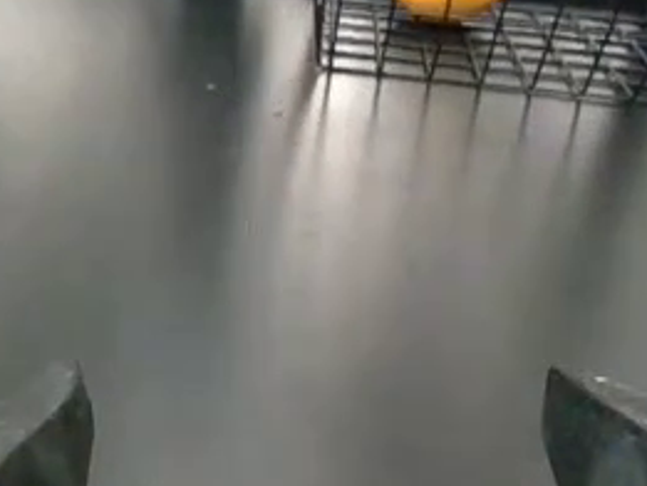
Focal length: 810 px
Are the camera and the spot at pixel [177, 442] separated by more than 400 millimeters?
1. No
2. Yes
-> 1
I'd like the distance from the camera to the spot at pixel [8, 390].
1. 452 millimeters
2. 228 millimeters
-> 2
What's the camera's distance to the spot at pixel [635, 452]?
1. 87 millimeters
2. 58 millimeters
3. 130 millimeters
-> 1
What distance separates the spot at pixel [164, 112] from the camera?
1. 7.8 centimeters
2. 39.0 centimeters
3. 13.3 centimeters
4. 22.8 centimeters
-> 2
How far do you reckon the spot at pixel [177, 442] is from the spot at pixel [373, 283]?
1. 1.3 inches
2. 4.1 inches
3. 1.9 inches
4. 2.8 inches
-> 2
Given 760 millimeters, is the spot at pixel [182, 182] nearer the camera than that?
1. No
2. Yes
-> 2
